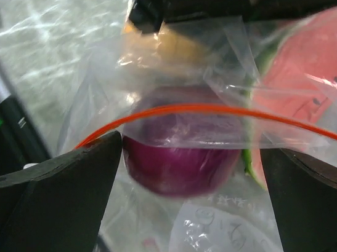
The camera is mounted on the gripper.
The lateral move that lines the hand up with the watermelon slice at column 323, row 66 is 10 centimetres right.
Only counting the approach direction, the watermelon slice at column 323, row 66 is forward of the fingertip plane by 6 centimetres.
